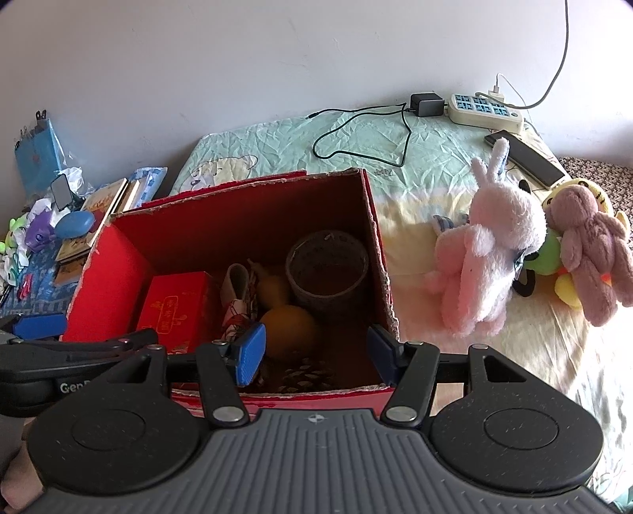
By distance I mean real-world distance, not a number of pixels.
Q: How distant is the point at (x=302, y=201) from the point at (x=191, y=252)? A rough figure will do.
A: The point at (x=302, y=201) lies at a distance from the point at (x=191, y=252) of about 16 cm.
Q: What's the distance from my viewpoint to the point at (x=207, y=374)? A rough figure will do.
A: The distance between the lens and the point at (x=207, y=374) is 7 cm.
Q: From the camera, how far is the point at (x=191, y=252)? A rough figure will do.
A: The camera is separated from the point at (x=191, y=252) by 34 cm.
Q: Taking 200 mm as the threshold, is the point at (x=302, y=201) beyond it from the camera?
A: Yes.
